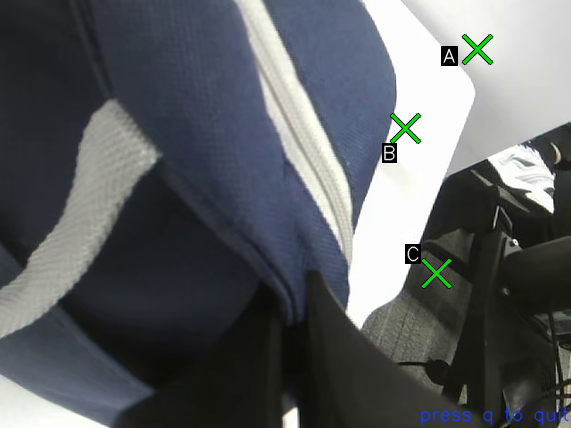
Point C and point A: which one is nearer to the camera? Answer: point A
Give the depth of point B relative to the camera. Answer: 47.5 centimetres
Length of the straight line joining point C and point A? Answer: 75.3 centimetres
